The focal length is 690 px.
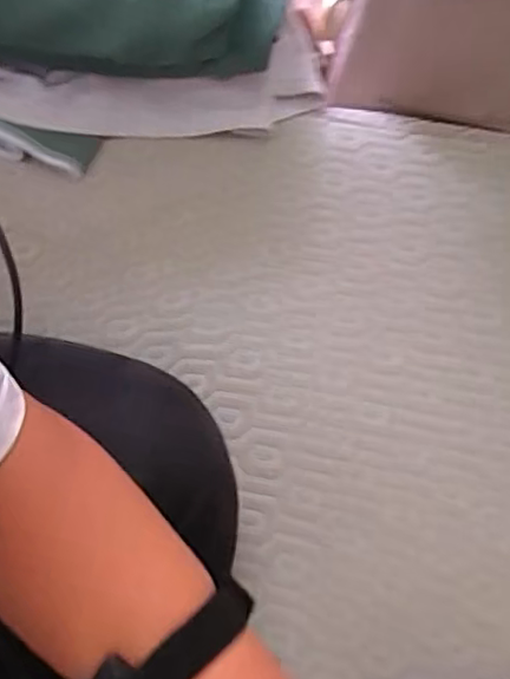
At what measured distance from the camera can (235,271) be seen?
532mm

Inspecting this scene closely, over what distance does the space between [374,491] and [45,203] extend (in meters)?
0.336

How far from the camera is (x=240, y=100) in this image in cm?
54.7

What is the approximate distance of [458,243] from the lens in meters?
0.550

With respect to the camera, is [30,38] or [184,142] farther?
[184,142]

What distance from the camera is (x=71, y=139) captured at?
1.764 ft

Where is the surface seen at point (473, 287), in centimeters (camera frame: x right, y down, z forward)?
(17.0, -4.2, 54.2)

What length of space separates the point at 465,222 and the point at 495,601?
0.913 feet

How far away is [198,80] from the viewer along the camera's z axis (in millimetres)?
541

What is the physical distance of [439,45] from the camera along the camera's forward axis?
55.9 centimetres

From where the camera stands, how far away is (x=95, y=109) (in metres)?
0.543

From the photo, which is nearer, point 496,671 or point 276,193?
point 496,671

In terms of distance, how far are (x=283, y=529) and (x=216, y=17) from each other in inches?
14.47

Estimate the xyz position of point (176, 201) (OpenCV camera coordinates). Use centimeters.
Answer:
(-6.3, -11.2, 54.1)

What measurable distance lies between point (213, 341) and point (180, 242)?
0.272ft

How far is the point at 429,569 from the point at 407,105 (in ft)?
1.283

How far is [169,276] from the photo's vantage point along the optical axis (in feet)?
1.731

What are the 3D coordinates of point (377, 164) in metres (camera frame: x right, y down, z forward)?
(0.102, -0.147, 0.566)

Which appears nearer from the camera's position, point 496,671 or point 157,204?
point 496,671

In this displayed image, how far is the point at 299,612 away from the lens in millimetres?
489

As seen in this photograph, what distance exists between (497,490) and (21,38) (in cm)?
47.6
